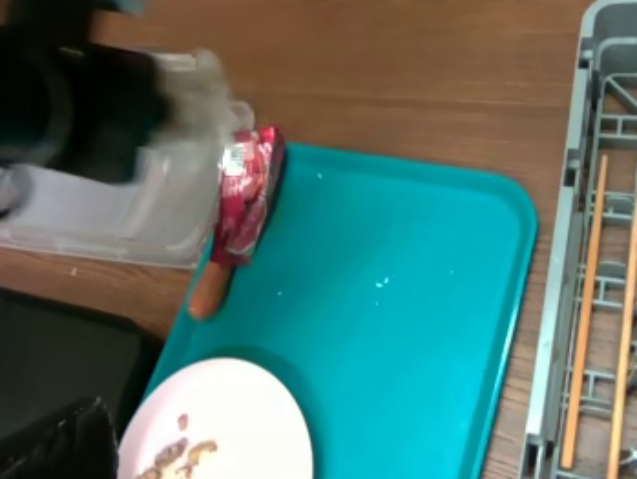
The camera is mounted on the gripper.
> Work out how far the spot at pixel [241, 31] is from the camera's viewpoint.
Around 715 millimeters.
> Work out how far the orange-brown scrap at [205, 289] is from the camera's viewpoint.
Around 562 millimeters.
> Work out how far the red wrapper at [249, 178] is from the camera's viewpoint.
Around 581 millimeters.
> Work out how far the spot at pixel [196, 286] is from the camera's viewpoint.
Around 569 millimeters.
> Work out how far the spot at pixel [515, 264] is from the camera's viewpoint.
Around 469 millimeters.
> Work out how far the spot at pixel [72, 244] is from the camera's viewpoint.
Around 676 millimeters.
